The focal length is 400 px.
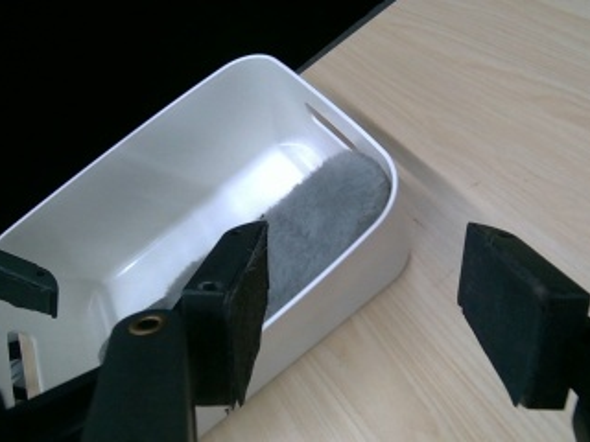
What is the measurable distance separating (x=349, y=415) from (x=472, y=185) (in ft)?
0.614

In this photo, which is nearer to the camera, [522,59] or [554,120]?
[554,120]

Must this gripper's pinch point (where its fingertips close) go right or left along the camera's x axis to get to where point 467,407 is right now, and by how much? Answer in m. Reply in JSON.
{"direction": "right", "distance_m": 0.084}

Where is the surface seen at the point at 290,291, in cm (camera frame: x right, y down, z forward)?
(-0.2, 4.1, 23.2)

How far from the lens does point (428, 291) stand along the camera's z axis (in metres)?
0.270

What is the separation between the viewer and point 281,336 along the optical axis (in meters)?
0.221

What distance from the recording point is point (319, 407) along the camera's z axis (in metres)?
0.262

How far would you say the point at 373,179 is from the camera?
22.9 cm

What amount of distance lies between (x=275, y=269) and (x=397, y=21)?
12.82 inches

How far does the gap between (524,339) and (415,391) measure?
0.196 meters

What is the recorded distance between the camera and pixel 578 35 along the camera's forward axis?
32.6 centimetres

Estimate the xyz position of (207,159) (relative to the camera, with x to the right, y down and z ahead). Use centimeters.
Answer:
(-7.6, -5.4, 35.8)

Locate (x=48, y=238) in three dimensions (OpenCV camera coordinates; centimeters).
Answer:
(-19.5, 1.4, 33.3)

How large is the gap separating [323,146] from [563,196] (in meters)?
0.186

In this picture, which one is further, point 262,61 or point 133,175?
point 133,175

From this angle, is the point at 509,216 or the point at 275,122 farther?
the point at 275,122

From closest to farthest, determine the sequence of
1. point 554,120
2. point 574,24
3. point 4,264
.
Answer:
point 4,264 → point 554,120 → point 574,24

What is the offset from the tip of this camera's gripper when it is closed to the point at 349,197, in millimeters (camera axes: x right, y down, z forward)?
(15, -20, 126)

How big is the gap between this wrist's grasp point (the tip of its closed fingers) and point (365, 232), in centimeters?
9.1

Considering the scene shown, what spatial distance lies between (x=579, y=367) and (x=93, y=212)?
1.144 feet

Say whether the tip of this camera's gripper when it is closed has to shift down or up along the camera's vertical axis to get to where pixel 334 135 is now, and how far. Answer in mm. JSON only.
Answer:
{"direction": "up", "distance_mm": 71}

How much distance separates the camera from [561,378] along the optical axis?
6.8 centimetres

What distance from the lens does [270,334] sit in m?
0.207

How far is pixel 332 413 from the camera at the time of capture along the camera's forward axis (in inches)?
10.13

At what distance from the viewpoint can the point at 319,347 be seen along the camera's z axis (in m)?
0.281

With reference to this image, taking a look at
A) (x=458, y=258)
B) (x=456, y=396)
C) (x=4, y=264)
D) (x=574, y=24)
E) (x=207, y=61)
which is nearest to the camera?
(x=4, y=264)
